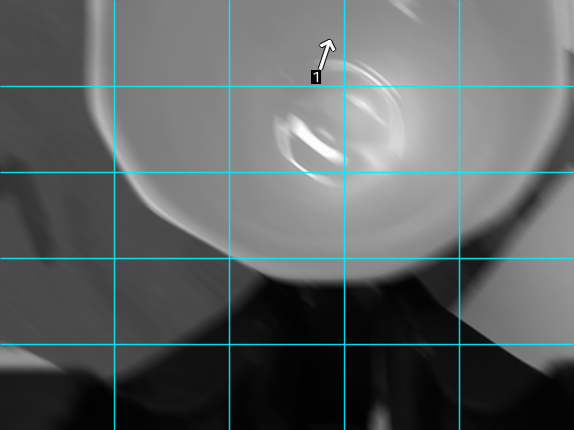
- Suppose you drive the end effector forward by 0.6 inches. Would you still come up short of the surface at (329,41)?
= Yes.
